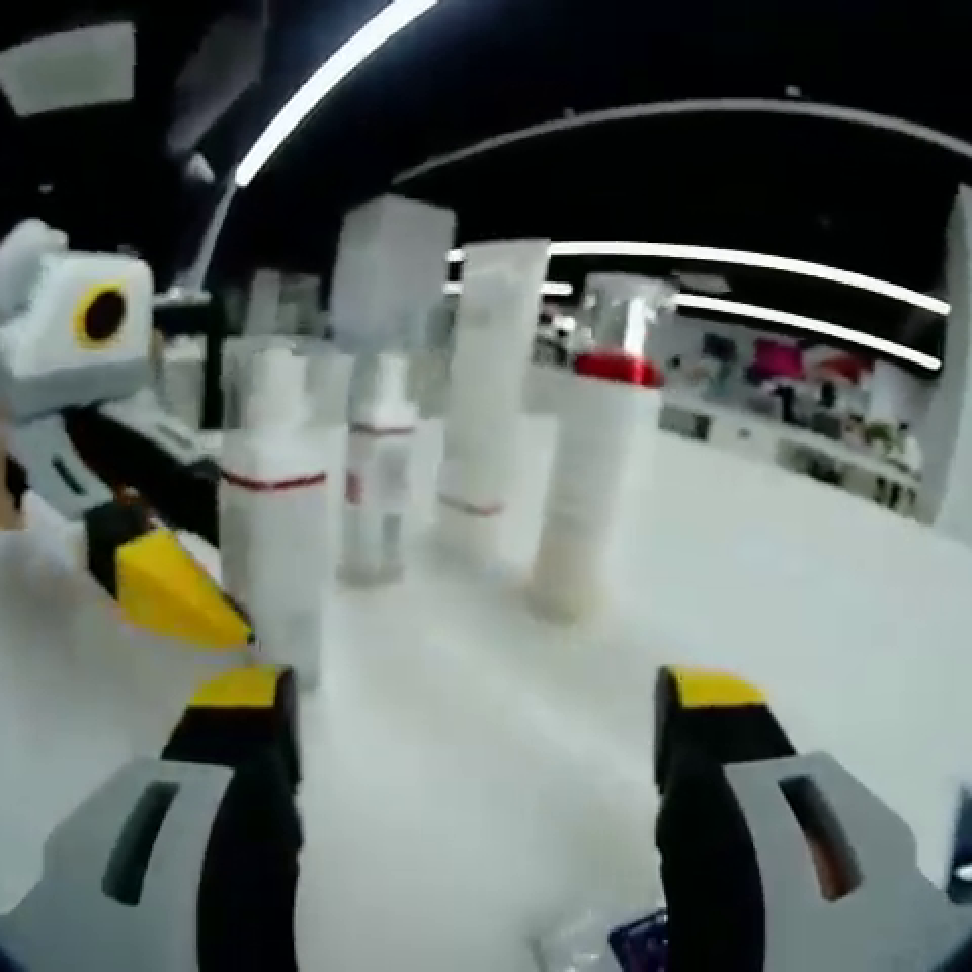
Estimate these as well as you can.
[request] Could you estimate how far the tall white tube at (497, 318) is from the camera (cm)? Format: JSON
[reply] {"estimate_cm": 21.4}
[request] Jaw opening for the small bottle at (385, 416) (cm)? Format: JSON
[reply] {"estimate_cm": 3.1}
